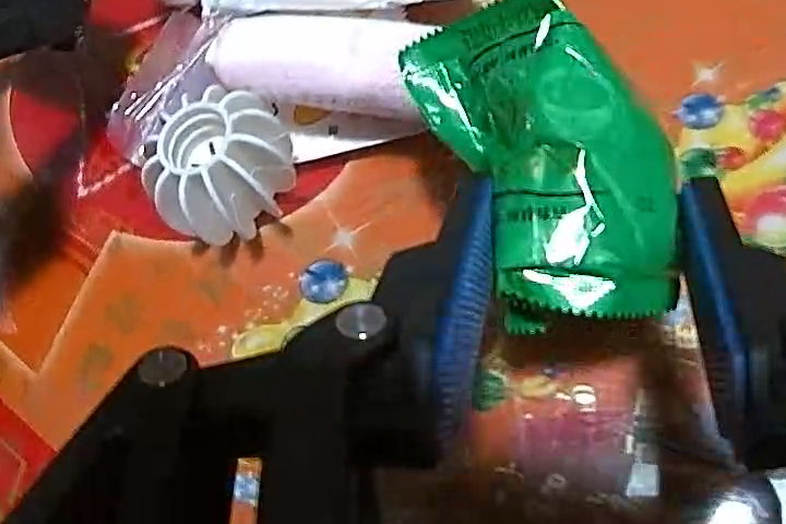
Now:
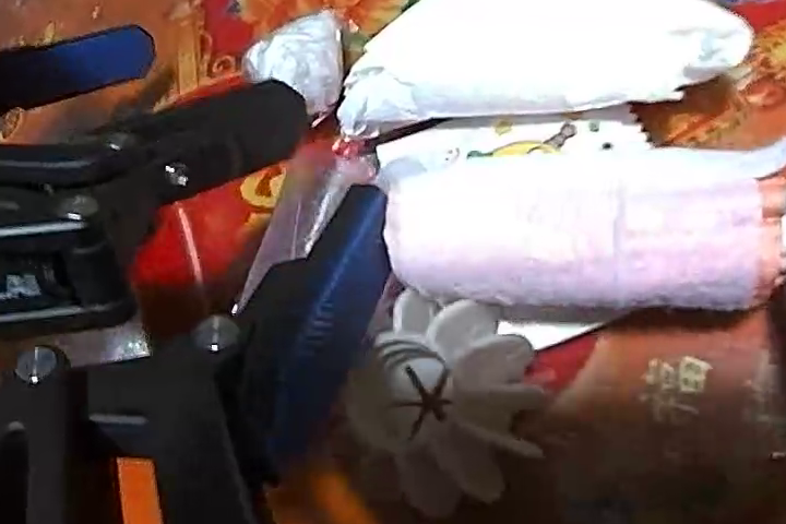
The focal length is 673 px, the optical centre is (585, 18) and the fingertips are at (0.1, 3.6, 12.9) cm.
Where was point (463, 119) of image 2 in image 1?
[288, 10]
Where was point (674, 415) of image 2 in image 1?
[387, 213]
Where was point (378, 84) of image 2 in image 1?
out of view
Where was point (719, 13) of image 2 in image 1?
out of view
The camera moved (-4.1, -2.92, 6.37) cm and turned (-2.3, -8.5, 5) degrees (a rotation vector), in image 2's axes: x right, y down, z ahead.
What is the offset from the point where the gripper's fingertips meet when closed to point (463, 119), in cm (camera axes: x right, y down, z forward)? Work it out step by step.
In image 1: (288, 10)
Lens distortion: significant, but it mostly cancels in the depth
With the camera's turn undone = (288, 10) rotated by (2.3, 8.5, -5) degrees = (400, 4)
Shift in y = 4 − 119 = -115 px
Pixels from centre = 4 − 18 = -14 px
Depth = (focal length × move down − pixels from centre × move ahead) / shift = (673 × (-2.92) − (-14) × 6.37) / (-115) = (-1965.16 − (-89.18)) / (-115) = -1875.98 / (-115) = 16.3 cm
Right of the camera = (x − centre x) × depth / focal length = (463 − 585) × 16.3 / 673 = -3.0 cm
Down from the camera = (y − centre y) × depth / focal length = (119 − 18) × 16.3 / 673 = 2.4 cm
From the fingertips = (right, down, depth) − fingertips = (-3.0, 2.4, 16.3) − (0.1, 3.6, 12.9) = (-3.1, -1.2, 3.4) cm
Between the fingers? no
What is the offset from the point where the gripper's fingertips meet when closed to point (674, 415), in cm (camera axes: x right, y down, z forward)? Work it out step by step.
In image 1: (387, 213)
Lens distortion: too large to triangulate
Estimated depth ≈ 11.9 cm
Right of the camera ≈ 1.8 cm
Down from the camera ≈ 8.1 cm
From the fingertips = (right, down, depth) − fingertips = (1.8, 8.1, 11.9) − (0.1, 3.6, 12.9) = (1.7, 4.5, -1.0) cm
Between the fingers? no
